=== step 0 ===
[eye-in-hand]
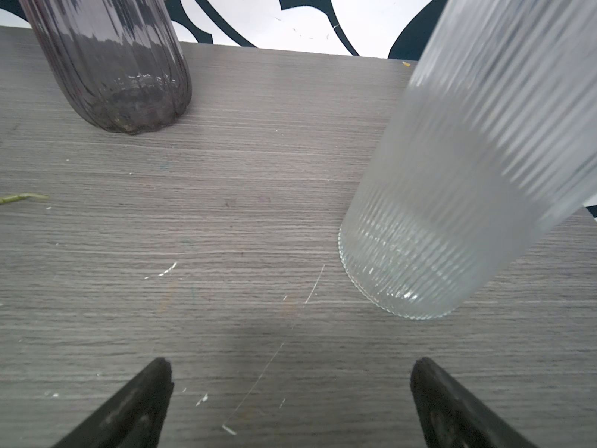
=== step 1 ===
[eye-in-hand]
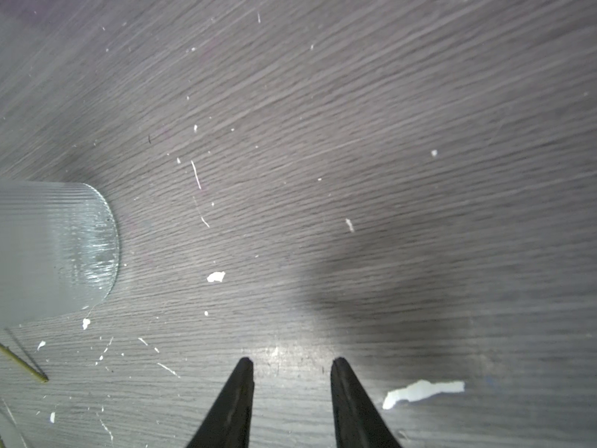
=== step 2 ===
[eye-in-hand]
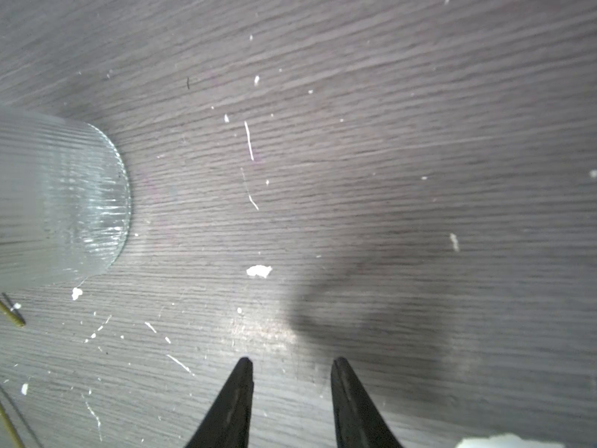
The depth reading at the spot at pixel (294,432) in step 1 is 12.7 cm.
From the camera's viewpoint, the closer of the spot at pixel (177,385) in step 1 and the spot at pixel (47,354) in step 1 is the spot at pixel (177,385) in step 1.
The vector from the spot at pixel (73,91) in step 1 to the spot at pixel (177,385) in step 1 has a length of 21.3 cm.
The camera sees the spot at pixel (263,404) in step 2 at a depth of 12.2 cm.
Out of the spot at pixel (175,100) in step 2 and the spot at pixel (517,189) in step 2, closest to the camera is the spot at pixel (517,189) in step 2.
